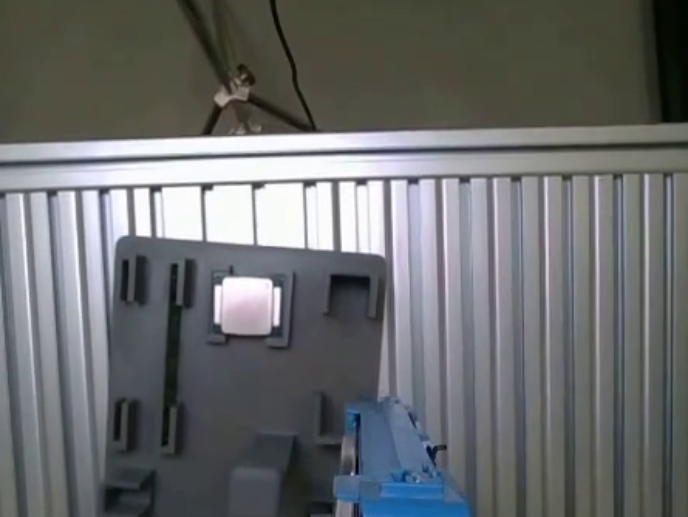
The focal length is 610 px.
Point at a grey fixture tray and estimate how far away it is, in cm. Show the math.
Pixel: (245, 349)
Edges: (110, 377), (375, 395)
Size in the image = sqrt((375 - 110)^2 + (395 - 377)^2) = 266 px
Actual size: about 20.5 cm
Distance = focal length * actual size / size in the image = 610 * 20.5 / 266 = 47.0 cm
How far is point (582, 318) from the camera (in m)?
0.474
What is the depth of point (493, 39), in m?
1.234
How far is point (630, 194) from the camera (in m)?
0.469
